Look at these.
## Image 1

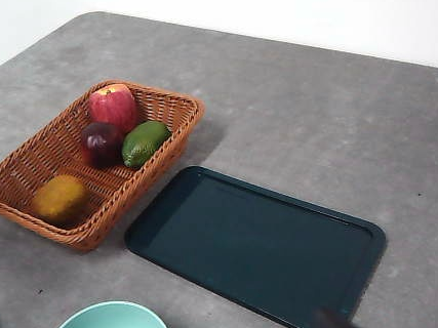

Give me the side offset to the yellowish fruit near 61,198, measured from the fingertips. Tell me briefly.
Roughly 0.113 m to the left.
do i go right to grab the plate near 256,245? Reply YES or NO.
YES
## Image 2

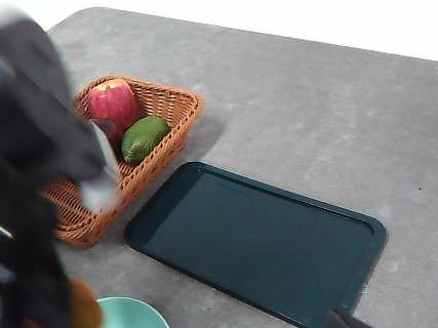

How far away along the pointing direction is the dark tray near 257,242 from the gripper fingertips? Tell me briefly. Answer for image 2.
0.375 m along the approach axis.
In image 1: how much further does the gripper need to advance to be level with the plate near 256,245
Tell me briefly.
I'd say 0.376 m.
